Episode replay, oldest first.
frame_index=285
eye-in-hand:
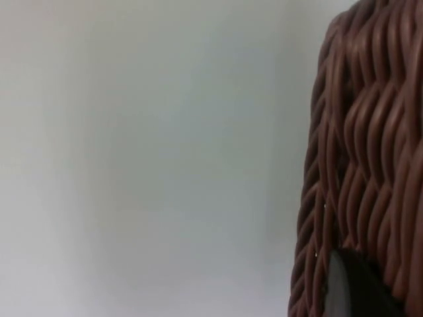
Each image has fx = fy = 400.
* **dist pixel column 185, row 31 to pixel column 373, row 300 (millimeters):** 238
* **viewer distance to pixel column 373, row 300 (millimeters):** 115
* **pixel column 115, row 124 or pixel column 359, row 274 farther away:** pixel column 115, row 124
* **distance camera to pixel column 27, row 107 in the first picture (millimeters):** 253
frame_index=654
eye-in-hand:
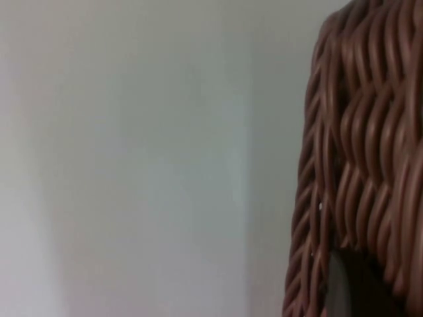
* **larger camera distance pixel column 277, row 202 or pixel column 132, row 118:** pixel column 277, row 202
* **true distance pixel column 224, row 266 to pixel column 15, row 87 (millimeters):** 161
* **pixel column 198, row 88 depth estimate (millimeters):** 241
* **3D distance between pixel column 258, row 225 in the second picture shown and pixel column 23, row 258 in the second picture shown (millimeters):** 143
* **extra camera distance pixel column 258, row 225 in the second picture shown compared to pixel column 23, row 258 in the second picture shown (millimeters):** 66
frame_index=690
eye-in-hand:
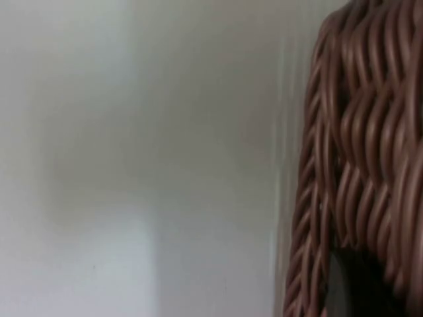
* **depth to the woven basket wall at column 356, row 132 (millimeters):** 110
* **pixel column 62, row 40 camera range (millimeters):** 108
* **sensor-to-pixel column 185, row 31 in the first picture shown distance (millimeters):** 299
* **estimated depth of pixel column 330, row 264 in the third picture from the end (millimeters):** 134
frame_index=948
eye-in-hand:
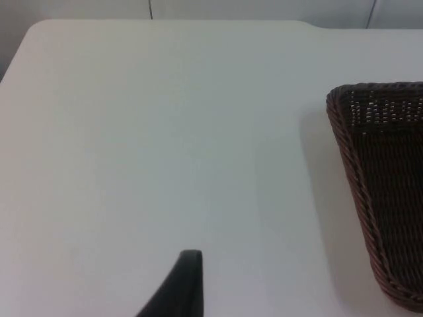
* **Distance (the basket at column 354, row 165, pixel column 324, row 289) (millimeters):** 132
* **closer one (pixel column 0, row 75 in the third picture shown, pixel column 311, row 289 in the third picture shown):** pixel column 0, row 75 in the third picture shown
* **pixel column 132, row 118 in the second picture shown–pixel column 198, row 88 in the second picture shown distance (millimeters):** 43
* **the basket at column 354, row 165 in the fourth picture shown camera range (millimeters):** 432
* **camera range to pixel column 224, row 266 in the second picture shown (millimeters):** 266
